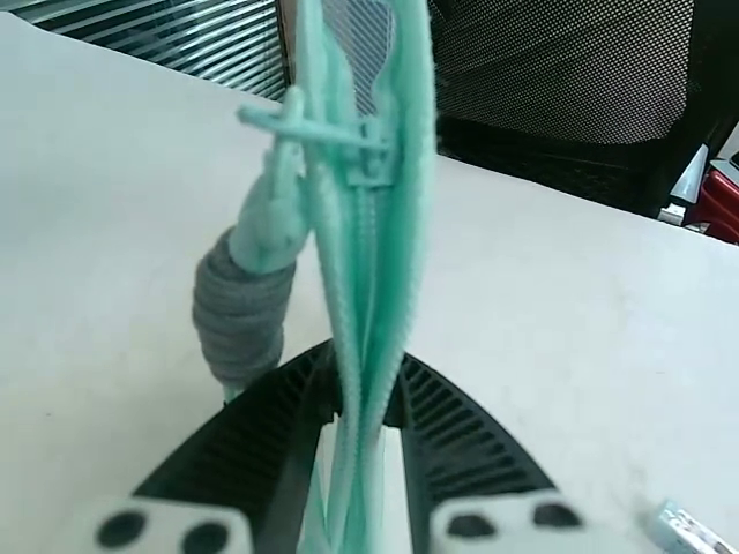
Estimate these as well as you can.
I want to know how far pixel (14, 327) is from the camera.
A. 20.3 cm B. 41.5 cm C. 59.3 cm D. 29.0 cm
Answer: D. 29.0 cm
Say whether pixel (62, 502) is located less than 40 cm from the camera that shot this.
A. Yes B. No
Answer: A. Yes
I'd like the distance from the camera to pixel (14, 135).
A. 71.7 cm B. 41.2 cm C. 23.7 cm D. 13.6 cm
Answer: B. 41.2 cm
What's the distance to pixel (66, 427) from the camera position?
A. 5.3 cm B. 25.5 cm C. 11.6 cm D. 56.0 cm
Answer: B. 25.5 cm
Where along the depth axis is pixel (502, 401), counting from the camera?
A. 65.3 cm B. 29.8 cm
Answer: B. 29.8 cm
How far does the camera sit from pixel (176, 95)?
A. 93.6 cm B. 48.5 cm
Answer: B. 48.5 cm
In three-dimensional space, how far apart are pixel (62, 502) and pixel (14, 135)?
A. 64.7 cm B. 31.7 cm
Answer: B. 31.7 cm
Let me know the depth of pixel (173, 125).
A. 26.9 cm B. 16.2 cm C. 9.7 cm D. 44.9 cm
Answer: D. 44.9 cm
